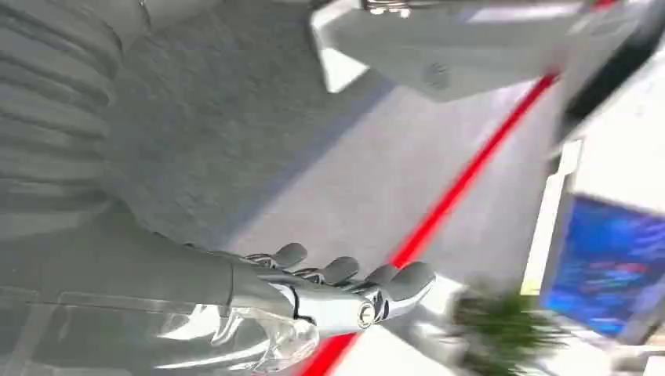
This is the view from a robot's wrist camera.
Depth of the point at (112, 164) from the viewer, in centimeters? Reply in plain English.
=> The point at (112, 164) lies at roughly 102.3 cm from the camera.
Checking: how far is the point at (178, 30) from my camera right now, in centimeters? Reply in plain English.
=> The distance from the camera to the point at (178, 30) is 101.6 cm.
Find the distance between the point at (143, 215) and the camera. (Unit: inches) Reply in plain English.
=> The z-distance from the camera to the point at (143, 215) is 45.1 in.
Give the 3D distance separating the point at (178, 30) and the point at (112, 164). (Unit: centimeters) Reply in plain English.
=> The distance of the point at (178, 30) from the point at (112, 164) is about 45.1 cm.
